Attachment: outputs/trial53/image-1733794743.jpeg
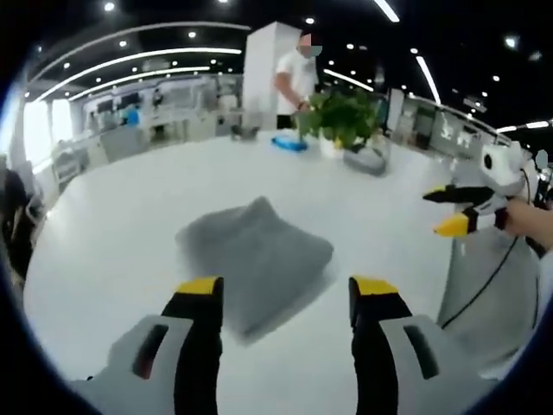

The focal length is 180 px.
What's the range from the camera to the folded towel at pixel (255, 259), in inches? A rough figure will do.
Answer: ~10 inches.
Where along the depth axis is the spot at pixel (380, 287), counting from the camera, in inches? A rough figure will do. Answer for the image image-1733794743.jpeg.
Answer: ~3 inches.
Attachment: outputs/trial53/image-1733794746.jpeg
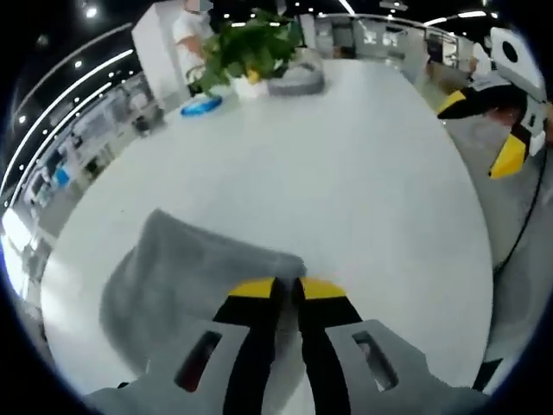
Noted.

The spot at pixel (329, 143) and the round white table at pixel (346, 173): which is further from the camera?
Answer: The spot at pixel (329, 143).
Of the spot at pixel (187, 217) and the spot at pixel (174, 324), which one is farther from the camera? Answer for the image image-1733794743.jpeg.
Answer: The spot at pixel (187, 217).
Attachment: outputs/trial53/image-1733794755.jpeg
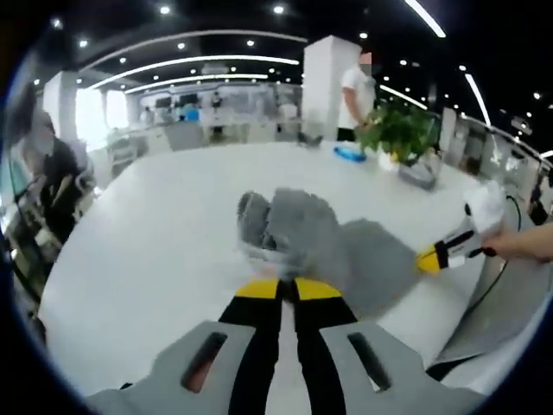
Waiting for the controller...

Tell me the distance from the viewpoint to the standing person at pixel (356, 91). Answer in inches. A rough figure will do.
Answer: ~57 inches.
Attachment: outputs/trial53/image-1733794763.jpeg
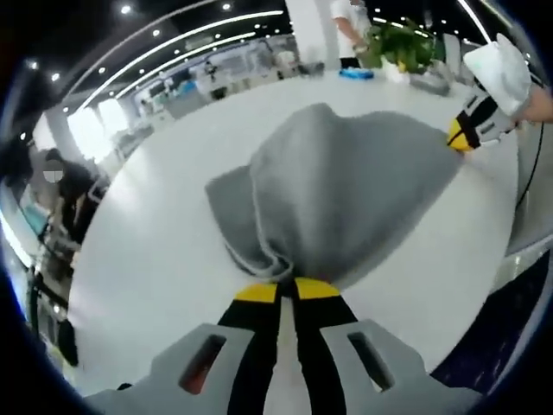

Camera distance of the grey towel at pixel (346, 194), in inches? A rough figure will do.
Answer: ~6 inches.
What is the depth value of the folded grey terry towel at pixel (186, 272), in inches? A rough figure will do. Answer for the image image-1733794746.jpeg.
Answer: ~5 inches.
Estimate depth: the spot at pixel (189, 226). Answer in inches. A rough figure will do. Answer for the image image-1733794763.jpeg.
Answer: ~8 inches.
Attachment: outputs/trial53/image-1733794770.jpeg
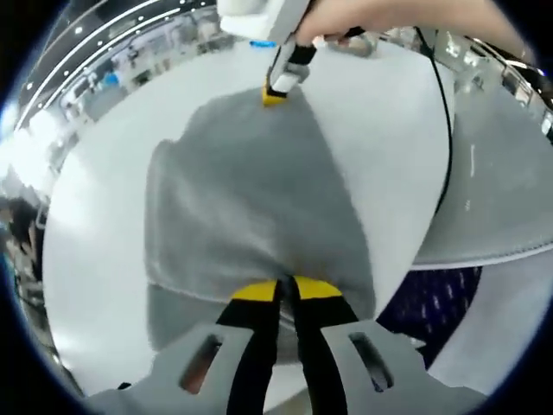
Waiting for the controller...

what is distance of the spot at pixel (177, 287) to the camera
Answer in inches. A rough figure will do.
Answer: ~5 inches.
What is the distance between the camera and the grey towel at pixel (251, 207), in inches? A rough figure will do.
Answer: ~6 inches.
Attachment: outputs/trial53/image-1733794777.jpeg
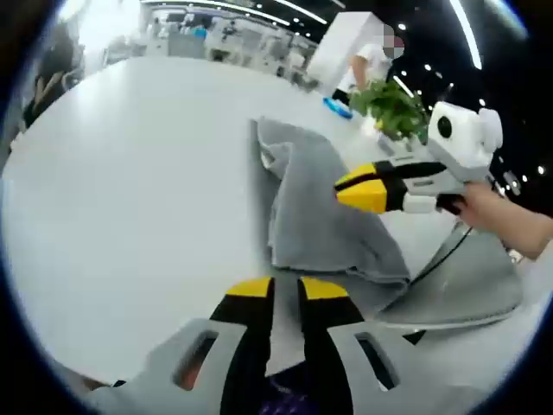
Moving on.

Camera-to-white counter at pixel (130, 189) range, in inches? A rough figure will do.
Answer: ~6 inches.
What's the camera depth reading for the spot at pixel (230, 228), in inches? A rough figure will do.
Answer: ~7 inches.
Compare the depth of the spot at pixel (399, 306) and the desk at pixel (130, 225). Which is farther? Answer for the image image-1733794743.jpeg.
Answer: The desk at pixel (130, 225).
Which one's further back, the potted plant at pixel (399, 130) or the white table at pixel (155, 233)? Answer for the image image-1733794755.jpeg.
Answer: The potted plant.
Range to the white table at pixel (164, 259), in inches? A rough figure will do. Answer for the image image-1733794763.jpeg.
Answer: ~7 inches.
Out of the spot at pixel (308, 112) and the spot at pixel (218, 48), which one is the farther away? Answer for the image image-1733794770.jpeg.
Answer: The spot at pixel (218, 48).
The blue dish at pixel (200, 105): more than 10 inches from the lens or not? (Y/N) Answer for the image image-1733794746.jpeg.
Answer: Y.
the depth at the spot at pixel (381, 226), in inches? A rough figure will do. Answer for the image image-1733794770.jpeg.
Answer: ~6 inches.
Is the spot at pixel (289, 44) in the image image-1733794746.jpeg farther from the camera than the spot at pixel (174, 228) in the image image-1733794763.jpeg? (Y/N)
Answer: Y.
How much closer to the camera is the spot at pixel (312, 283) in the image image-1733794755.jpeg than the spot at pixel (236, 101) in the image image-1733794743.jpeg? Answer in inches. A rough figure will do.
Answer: 114 inches.
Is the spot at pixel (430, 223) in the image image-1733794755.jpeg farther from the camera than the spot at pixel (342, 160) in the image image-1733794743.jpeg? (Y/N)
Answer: N.
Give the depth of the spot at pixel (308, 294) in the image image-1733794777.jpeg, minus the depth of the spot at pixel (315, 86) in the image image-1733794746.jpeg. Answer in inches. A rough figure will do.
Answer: -15 inches.
